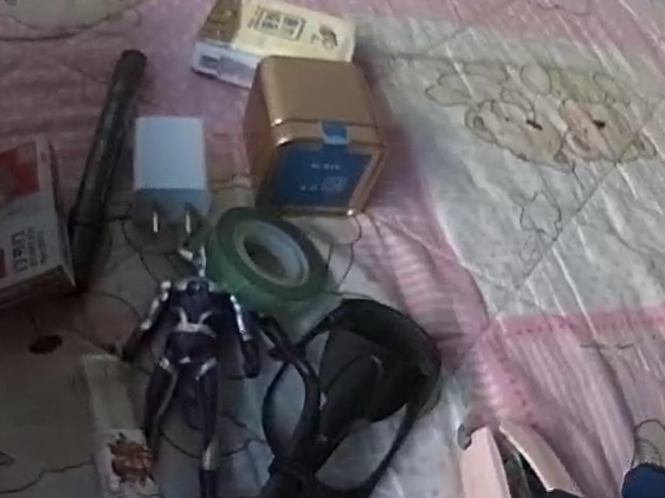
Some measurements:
To keep the cardboard box at x=14, y=225 in view, which half of the photo should you cover, the right or left?
right

If someone blew on the cardboard box at x=14, y=225 from the side facing away from the middle of the photo, which way would it drift in the image, left or right?
right

